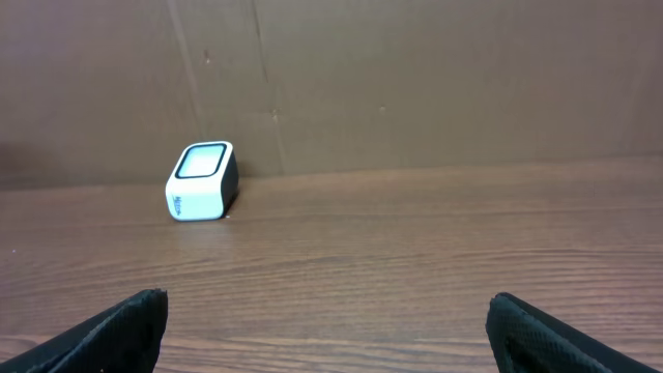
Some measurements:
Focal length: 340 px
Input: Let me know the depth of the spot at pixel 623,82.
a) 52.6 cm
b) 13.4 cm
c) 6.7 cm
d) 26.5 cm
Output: a
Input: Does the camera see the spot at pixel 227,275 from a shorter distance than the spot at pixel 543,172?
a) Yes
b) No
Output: a
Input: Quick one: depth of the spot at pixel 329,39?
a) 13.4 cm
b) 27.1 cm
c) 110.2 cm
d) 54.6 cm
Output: d
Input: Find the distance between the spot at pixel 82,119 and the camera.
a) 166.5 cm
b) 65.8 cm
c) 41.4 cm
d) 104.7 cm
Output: b
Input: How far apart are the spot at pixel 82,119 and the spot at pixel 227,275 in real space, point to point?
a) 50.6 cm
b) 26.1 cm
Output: a
